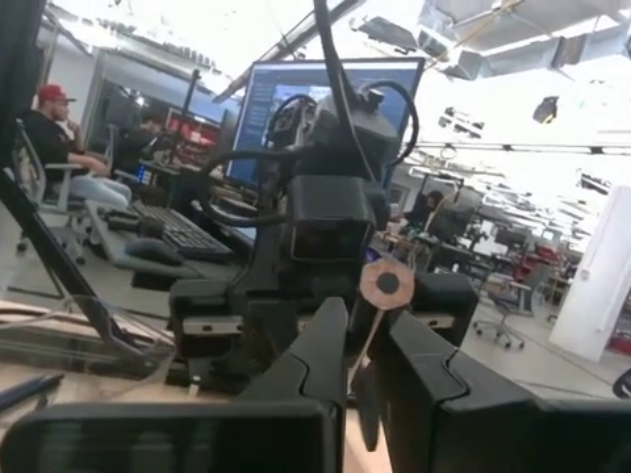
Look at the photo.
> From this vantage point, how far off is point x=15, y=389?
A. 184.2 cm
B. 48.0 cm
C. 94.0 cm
B. 48.0 cm
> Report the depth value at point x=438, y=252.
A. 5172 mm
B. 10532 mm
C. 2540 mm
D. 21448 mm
A. 5172 mm
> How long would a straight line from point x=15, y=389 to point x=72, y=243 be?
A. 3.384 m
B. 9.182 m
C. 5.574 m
A. 3.384 m
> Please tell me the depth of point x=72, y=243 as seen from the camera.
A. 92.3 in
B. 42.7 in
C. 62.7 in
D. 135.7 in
D. 135.7 in
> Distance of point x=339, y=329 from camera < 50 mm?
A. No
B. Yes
A. No
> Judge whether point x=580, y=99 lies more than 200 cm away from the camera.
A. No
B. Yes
B. Yes
